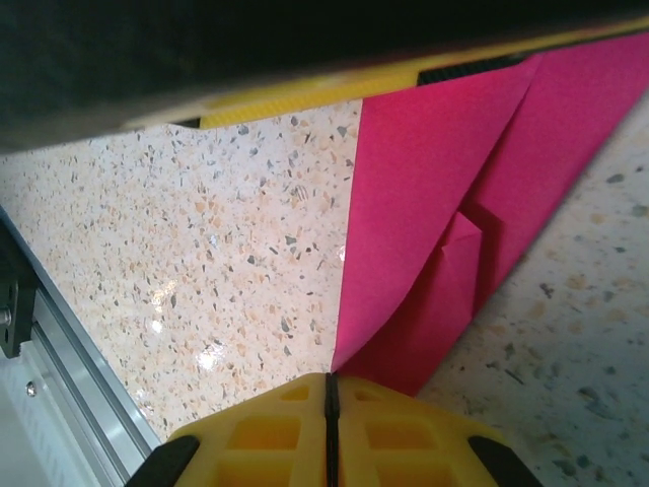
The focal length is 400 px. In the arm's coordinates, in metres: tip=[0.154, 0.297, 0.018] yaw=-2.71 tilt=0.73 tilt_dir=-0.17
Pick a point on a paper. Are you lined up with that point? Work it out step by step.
Paper: pixel (467, 161)
Going straight down, the gripper lands at: (360, 377)
Offset right in the picture ≈ 0.028 m
Offset up in the picture ≈ 0.052 m
Picture right, in the arm's axes = (cos(yaw), sin(yaw)) = (cos(-2.71), sin(-2.71)) = (-0.908, -0.418)
Picture up, in the arm's axes = (-sin(yaw), cos(yaw)) = (0.418, -0.908)
Move = offset right × picture right + offset up × picture up = 0.028 × (-0.908, -0.418) + 0.052 × (0.418, -0.908) = (-0.004, -0.059) m
Goal = tip + move = (0.154, 0.297) + (-0.004, -0.059) = (0.150, 0.238) m
Length of the move = √((-0.004)² + (-0.059)²) = 0.059 m
Lined up (within 0.02 m)? 0.059 ≥ 0.02, so no
